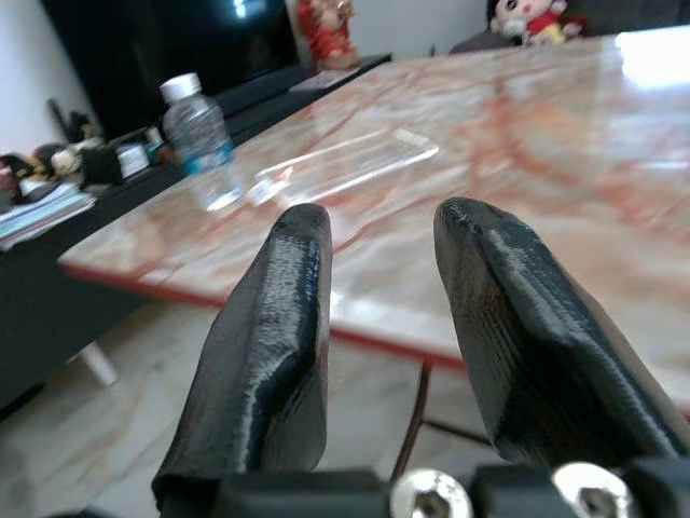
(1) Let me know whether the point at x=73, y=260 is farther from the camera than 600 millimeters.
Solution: no
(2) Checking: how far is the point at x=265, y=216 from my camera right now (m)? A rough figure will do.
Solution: 0.43
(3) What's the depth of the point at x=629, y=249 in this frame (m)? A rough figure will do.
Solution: 0.26
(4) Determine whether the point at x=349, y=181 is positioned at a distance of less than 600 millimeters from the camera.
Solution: yes
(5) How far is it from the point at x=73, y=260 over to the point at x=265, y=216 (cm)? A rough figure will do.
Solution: 21
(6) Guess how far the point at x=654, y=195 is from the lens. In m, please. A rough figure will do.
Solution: 0.31
